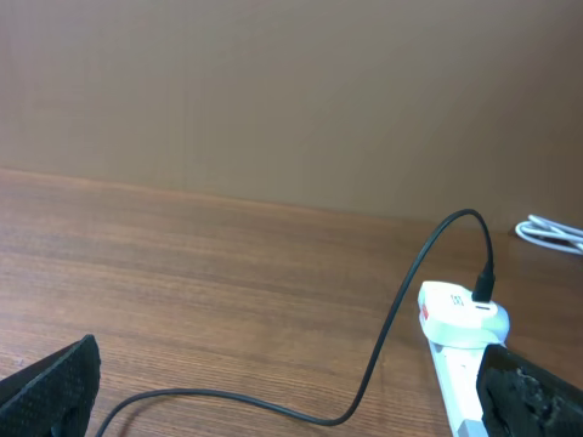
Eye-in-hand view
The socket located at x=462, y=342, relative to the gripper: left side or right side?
Right
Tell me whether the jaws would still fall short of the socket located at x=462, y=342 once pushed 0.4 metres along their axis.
No
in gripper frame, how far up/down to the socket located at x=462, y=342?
Down by 0.162 metres
